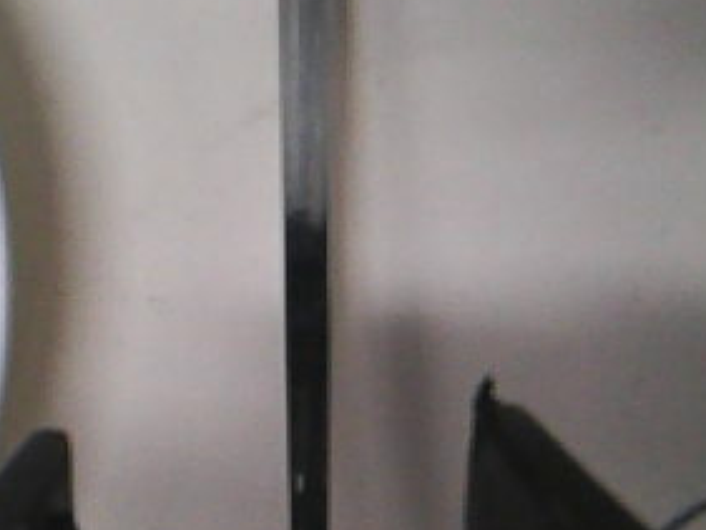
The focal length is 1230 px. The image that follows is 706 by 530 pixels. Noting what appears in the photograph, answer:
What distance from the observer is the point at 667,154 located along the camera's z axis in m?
0.173

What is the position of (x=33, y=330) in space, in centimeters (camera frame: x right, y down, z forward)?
(-4.8, 1.0, 18.4)

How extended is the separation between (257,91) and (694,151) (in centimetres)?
6.2

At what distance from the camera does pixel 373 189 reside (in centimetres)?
17.8

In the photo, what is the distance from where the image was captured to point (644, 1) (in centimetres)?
17.5

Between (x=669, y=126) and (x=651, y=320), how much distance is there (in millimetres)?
26

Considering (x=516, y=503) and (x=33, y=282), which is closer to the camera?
(x=516, y=503)

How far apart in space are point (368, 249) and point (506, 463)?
77 millimetres

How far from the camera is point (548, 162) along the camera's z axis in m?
0.175

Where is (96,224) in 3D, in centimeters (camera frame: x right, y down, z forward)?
(-3.8, -0.6, 18.3)

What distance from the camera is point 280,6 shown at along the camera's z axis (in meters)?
0.182

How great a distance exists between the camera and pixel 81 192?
0.184 m

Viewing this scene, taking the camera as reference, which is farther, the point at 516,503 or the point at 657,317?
the point at 657,317

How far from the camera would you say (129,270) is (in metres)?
0.182

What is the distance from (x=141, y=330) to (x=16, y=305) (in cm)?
2.0

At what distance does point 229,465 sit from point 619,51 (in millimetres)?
80

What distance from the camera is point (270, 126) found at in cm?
18.1

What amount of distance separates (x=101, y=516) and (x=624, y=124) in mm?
93

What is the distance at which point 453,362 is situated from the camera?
0.175m

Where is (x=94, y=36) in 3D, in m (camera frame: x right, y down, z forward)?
(-0.040, -0.035, 0.186)
